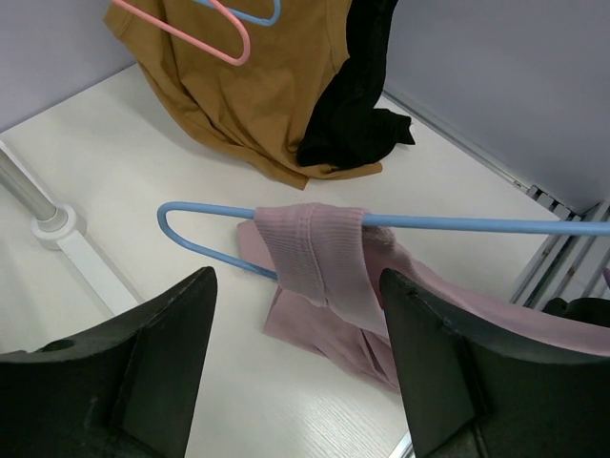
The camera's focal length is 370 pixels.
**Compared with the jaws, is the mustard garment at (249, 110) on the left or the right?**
Left

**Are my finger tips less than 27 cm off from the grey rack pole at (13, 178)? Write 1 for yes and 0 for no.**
0

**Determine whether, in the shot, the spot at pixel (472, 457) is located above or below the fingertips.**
Below

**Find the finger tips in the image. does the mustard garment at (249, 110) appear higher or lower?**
Higher

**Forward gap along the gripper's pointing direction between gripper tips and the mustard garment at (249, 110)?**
Roughly 40.1 cm

